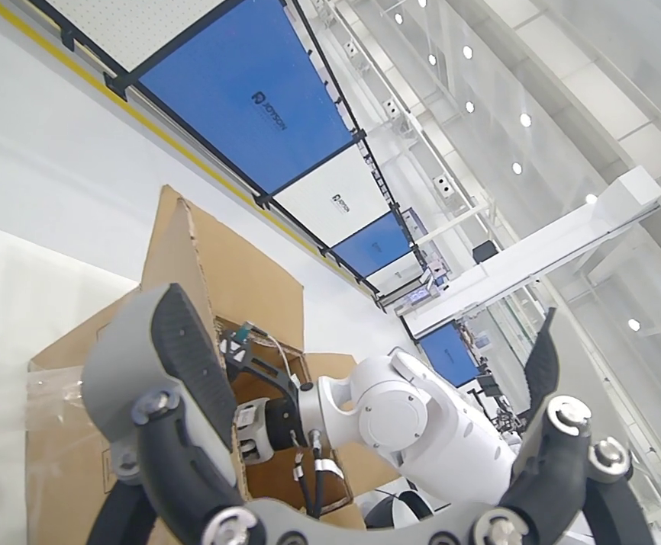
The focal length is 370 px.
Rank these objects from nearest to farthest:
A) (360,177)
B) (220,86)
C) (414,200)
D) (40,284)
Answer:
(40,284), (220,86), (360,177), (414,200)

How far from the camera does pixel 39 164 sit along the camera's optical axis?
138.4 centimetres

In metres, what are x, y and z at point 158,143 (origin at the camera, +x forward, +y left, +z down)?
(2.373, 1.061, -0.797)

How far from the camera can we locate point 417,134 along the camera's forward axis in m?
8.951

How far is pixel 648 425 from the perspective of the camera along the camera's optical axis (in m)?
7.330

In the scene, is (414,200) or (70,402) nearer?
(70,402)

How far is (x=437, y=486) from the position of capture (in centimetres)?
38.3

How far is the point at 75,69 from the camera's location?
1954 mm

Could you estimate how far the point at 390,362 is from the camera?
0.410 metres

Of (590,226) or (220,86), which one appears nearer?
(220,86)

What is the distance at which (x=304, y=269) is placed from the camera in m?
3.733

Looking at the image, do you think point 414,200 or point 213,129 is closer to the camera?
point 213,129

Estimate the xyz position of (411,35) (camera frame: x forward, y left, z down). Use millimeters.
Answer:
(9713, -2145, -6342)

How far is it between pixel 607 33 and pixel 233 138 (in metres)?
8.583

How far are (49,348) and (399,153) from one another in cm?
921.0

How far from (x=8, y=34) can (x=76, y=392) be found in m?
2.035

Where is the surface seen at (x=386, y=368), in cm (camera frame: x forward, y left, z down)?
(39.9, -6.3, 10.8)

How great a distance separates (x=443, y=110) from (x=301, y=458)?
34.741 ft

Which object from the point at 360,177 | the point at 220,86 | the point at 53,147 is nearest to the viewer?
the point at 53,147

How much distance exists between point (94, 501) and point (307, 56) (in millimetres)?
2790

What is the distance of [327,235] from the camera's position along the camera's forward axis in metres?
4.435

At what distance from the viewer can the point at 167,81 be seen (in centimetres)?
235.5

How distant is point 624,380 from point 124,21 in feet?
34.740
